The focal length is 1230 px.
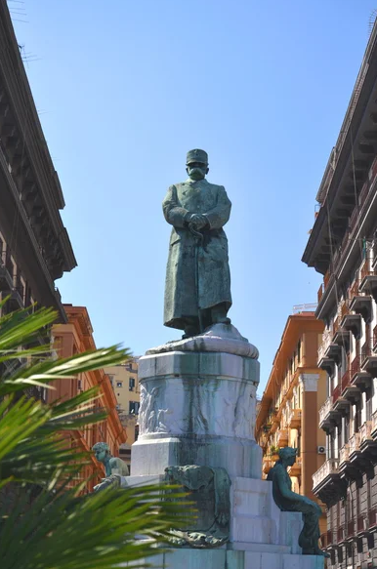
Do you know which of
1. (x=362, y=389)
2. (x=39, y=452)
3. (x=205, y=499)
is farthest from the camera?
(x=362, y=389)

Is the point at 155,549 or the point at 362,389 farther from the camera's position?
the point at 362,389

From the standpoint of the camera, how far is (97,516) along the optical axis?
3663 mm

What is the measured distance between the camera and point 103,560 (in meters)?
3.57

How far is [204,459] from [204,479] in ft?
1.30

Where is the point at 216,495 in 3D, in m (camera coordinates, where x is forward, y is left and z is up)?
(14.18, -0.32, -2.44)

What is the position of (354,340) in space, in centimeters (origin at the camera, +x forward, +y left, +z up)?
(5107, -690, -232)

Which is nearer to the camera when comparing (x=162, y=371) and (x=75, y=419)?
(x=75, y=419)

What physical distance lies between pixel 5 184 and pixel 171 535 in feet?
123

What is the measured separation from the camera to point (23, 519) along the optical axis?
3.77 meters

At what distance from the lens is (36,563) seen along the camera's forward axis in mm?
3564

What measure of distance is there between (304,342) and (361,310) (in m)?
24.0

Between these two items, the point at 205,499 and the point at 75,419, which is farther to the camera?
the point at 205,499

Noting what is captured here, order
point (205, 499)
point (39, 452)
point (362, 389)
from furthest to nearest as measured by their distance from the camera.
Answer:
point (362, 389), point (205, 499), point (39, 452)

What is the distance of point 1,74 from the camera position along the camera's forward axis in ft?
130

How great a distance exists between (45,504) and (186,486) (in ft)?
33.4

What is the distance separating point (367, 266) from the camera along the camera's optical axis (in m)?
47.5

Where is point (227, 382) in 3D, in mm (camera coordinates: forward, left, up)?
(14893, -469, -1187)

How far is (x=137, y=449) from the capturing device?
583 inches

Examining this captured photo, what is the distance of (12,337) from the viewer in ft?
12.6

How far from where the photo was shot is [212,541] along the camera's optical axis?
13.9 m

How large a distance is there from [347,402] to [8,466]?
48.1 meters

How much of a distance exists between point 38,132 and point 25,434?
4452 cm
